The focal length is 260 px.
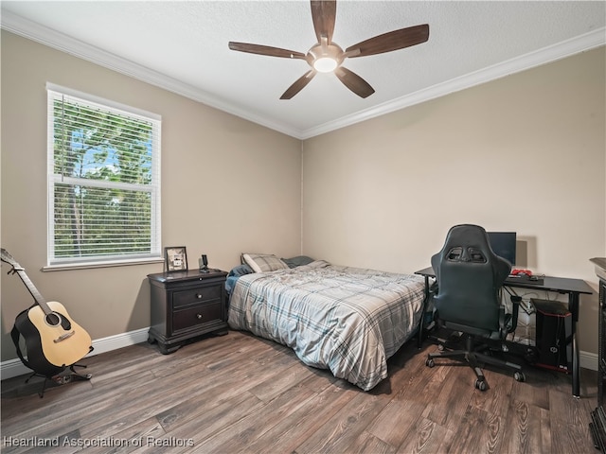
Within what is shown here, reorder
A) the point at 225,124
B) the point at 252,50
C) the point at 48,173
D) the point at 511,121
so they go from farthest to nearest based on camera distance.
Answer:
the point at 225,124 > the point at 511,121 > the point at 48,173 > the point at 252,50

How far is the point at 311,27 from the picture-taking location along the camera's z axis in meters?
2.17

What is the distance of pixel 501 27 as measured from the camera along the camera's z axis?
7.06 feet

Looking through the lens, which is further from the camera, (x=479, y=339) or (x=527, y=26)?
(x=479, y=339)

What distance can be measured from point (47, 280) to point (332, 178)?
11.4ft

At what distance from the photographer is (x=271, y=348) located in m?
2.61

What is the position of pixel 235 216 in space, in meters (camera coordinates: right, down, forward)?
(-0.92, -0.15, 3.62)

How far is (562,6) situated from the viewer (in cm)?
194

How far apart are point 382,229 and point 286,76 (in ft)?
7.27

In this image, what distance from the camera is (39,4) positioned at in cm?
195

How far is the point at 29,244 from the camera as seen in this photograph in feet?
7.08

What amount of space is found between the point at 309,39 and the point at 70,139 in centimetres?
230

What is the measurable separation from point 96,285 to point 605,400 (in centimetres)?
376

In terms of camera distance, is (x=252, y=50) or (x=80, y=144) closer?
(x=252, y=50)

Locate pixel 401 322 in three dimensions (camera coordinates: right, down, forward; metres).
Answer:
(0.87, 0.83, 2.32)

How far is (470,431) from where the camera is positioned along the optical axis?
1.53 m

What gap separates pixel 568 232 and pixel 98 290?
4353 mm

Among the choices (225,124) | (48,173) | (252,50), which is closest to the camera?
(252,50)

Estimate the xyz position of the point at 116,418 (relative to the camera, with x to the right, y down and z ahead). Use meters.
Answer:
(-1.15, 1.18, 1.63)

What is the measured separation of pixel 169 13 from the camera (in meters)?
2.02

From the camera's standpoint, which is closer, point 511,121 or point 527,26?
point 527,26

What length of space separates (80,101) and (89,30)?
1.94 ft

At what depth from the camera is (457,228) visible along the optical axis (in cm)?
208
